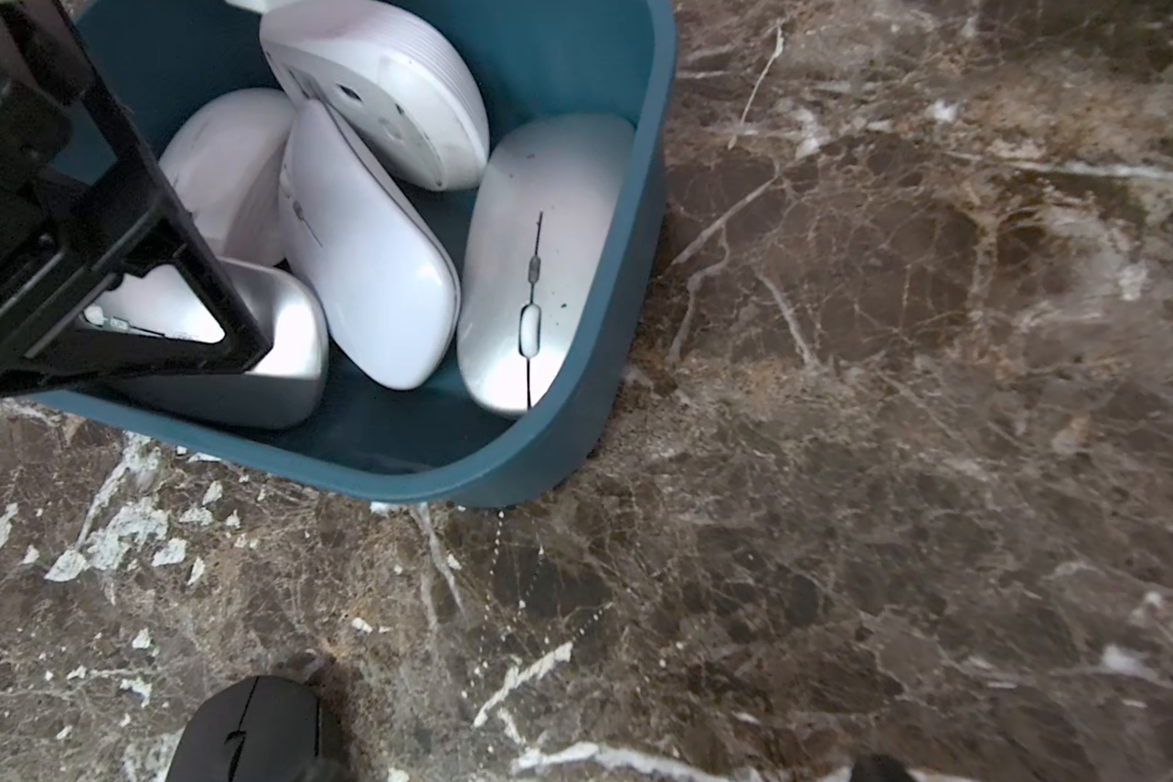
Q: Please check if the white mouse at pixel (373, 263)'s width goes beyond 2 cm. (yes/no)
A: Yes
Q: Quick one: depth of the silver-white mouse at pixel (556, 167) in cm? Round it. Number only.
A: 21
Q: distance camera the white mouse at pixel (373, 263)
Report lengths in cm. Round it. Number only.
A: 21
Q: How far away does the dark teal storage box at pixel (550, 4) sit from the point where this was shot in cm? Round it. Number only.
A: 20
